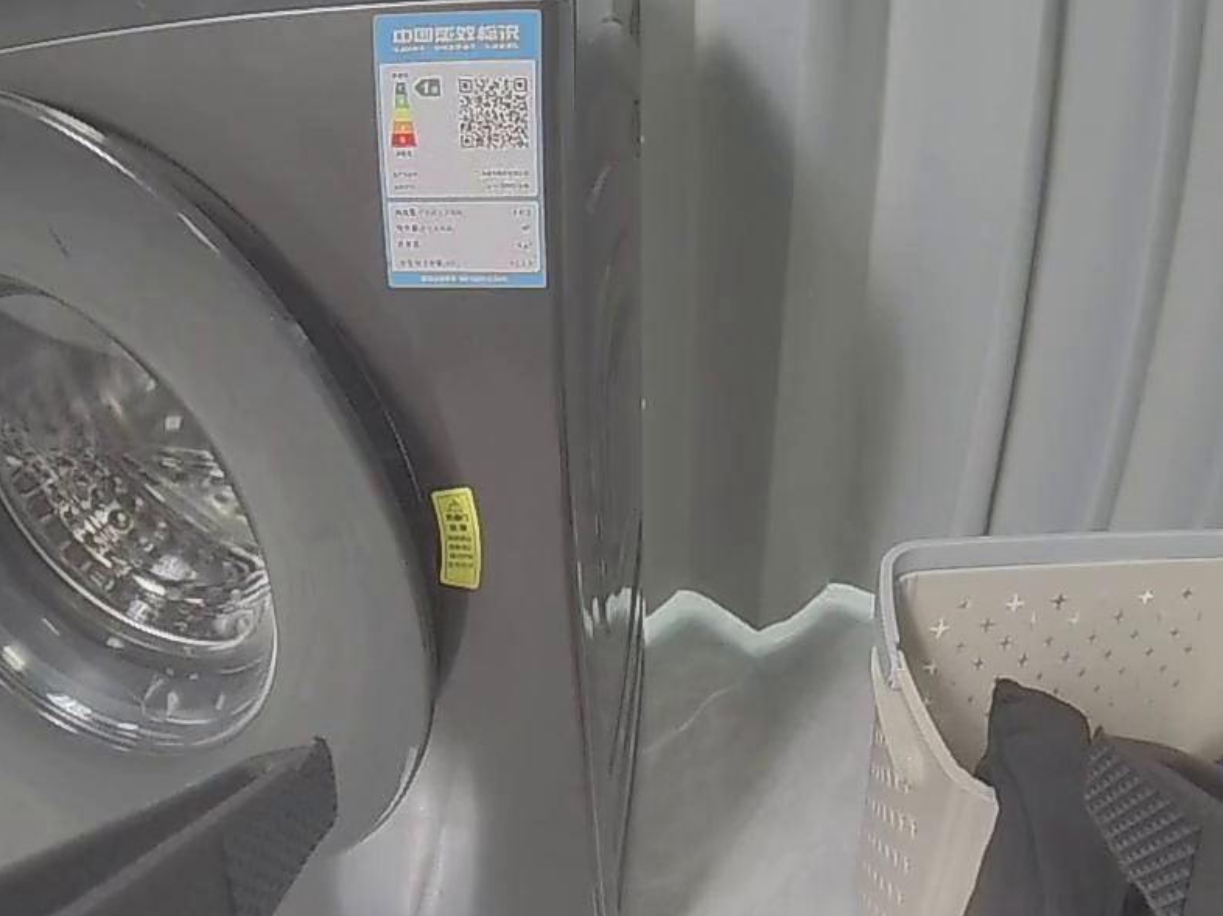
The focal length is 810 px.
From the camera's viewpoint, the closer of the small yellow tag @ (x=458, y=538) and the label @ (x=458, y=153) is the label.
Measured along its longest side, the label @ (x=458, y=153) is about 10.9 centimetres.
